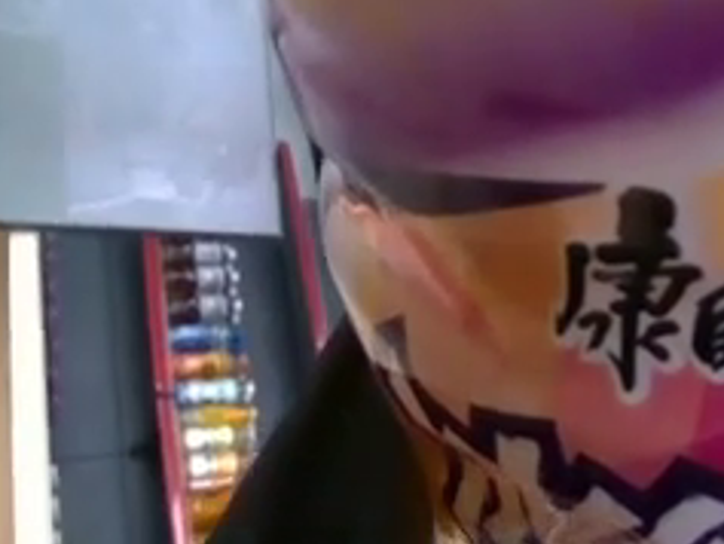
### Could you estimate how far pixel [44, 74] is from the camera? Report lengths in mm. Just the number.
919

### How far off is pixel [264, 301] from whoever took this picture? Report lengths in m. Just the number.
2.801

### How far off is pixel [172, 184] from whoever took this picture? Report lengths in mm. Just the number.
933

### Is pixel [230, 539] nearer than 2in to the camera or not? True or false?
False.

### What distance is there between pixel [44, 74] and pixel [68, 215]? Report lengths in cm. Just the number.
12.5

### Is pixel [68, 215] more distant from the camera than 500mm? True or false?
True.

